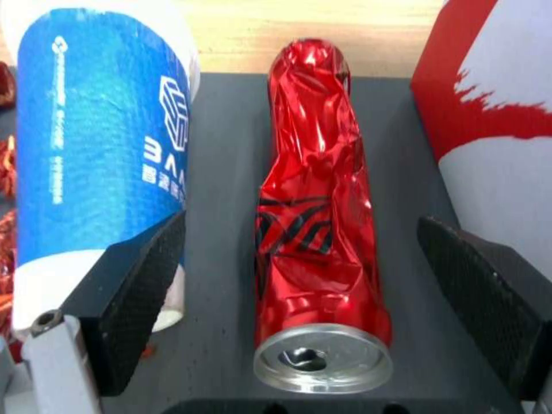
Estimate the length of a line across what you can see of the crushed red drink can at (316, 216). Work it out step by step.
Real span ~ 5.1 cm
Endpoints: (256, 216), (372, 216)
Apparent span = 372 - 256 = 116 px
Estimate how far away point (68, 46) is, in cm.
11.0
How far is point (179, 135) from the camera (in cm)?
13.1
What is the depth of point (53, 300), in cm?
8.9
